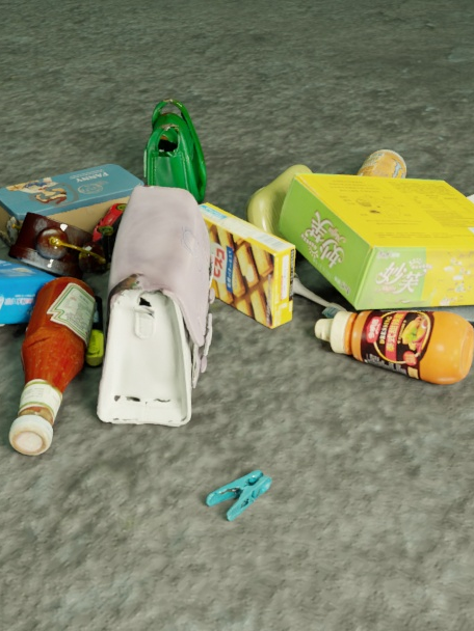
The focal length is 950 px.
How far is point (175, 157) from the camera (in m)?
1.183
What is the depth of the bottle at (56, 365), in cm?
85.4
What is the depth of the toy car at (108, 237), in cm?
108.6
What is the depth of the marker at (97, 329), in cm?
94.5
